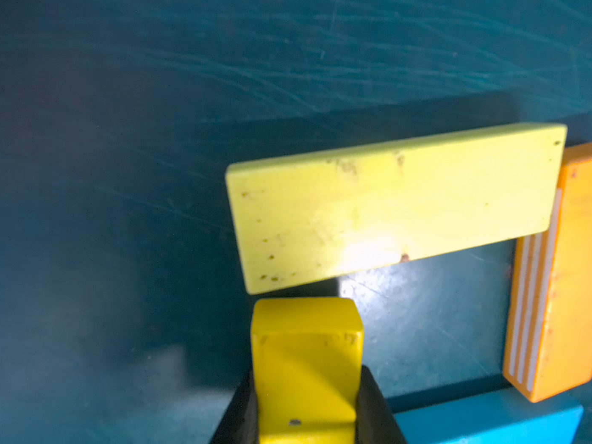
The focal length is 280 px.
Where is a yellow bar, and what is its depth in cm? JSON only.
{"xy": [339, 212], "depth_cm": 7.0}
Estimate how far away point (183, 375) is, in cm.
8.9
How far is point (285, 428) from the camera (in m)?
0.08
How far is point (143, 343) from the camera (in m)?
0.08
